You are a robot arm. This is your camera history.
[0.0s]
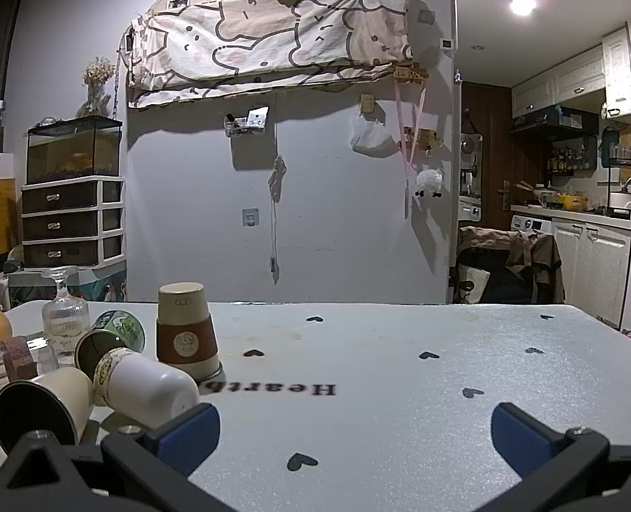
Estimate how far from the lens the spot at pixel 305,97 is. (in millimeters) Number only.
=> 1312
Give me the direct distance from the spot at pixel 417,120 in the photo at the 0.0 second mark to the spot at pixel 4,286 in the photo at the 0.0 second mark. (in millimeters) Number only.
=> 1457
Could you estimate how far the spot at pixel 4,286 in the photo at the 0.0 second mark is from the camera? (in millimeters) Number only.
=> 1117
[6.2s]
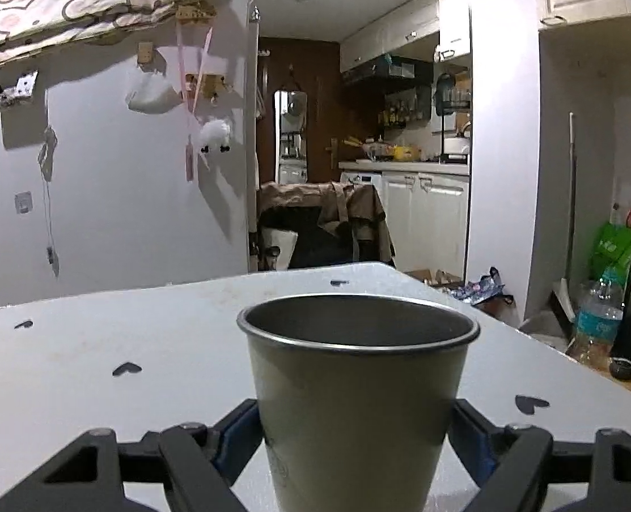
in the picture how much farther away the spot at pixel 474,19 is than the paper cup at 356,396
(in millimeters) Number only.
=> 1539
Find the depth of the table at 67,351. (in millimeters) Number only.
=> 359
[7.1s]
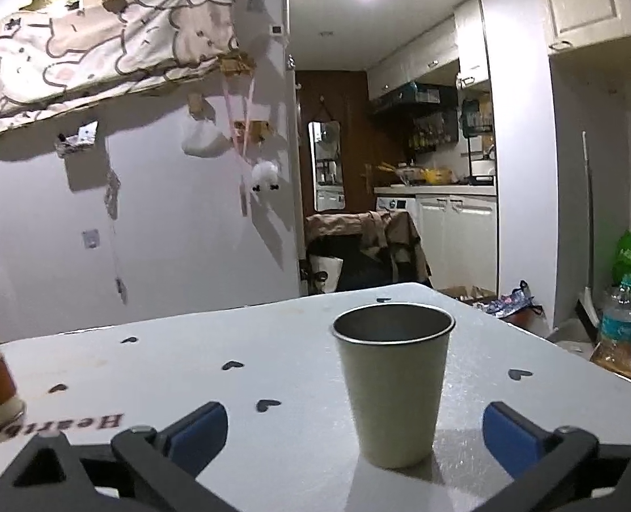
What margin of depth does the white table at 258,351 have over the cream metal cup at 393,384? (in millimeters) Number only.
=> 269
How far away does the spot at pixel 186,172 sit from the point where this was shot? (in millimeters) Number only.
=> 1249
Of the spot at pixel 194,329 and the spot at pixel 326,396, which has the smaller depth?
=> spot at pixel 326,396
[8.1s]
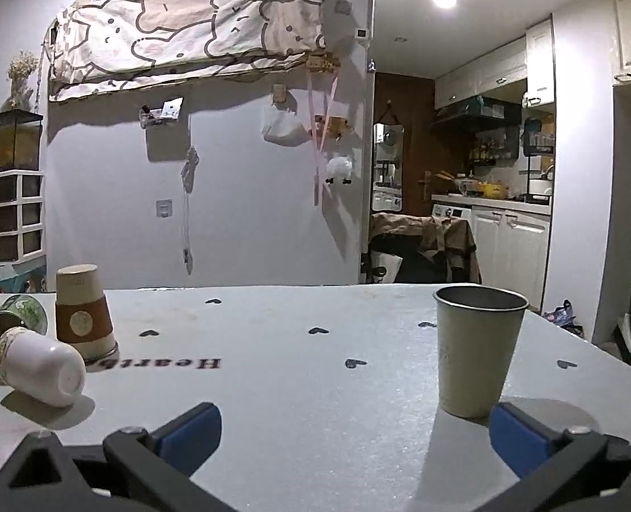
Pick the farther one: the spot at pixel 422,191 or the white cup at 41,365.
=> spot at pixel 422,191
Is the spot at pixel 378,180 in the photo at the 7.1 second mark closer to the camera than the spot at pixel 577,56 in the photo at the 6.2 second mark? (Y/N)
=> N
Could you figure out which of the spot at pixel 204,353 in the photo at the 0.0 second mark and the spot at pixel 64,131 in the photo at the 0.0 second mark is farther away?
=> spot at pixel 64,131 in the photo at the 0.0 second mark
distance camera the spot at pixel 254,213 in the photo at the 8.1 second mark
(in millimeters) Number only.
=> 1373
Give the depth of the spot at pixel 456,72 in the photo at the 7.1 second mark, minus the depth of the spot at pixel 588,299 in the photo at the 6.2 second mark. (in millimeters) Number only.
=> 1173
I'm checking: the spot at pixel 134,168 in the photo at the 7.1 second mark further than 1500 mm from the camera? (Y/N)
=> N
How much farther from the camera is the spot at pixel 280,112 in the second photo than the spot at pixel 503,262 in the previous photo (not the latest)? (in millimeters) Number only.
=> 1373
